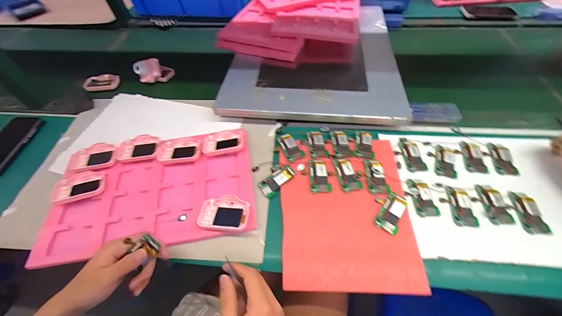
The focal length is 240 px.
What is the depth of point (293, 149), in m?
0.497
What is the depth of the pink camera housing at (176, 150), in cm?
49.9
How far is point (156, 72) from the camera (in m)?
0.651
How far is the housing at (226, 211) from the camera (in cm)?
42.2
